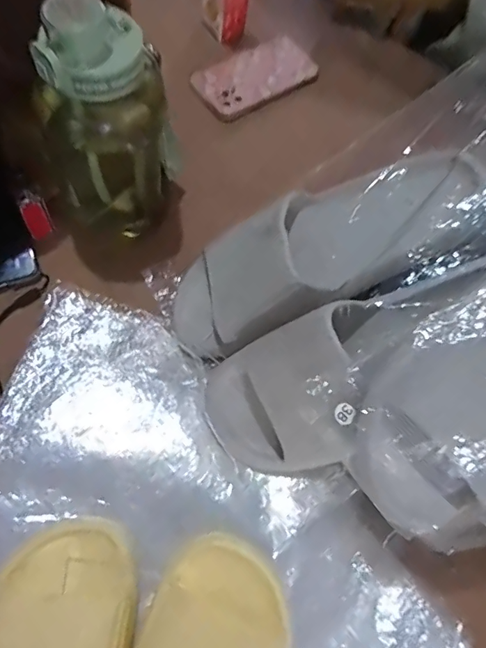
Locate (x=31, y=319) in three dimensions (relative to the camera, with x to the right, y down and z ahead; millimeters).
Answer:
(-214, -5, 465)

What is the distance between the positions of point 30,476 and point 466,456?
0.322m

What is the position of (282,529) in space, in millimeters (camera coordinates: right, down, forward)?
(31, 167, 382)

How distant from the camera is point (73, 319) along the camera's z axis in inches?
17.46

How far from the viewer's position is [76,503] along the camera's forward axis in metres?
0.370

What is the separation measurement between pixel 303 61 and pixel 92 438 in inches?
21.97

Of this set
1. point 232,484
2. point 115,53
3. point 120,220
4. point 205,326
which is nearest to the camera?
point 115,53

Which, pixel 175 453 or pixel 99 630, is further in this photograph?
pixel 175 453

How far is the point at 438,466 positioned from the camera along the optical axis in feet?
0.996

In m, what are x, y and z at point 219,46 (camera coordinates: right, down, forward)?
(-0.034, -0.390, 0.660)

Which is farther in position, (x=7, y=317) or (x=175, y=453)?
(x=7, y=317)

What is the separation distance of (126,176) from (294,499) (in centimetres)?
34.5

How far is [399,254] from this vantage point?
0.385m

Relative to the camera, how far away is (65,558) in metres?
0.342

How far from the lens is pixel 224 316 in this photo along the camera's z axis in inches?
16.84

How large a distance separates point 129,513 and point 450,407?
0.254 metres

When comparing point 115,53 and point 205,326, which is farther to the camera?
point 205,326

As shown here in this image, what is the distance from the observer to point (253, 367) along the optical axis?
1.295 feet

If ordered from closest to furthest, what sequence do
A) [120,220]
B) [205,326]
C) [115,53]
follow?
1. [115,53]
2. [205,326]
3. [120,220]

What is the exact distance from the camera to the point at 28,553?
0.340 m

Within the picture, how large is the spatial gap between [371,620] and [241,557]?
0.111 m

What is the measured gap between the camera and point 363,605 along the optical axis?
0.372 metres

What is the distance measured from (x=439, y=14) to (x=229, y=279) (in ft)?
1.876
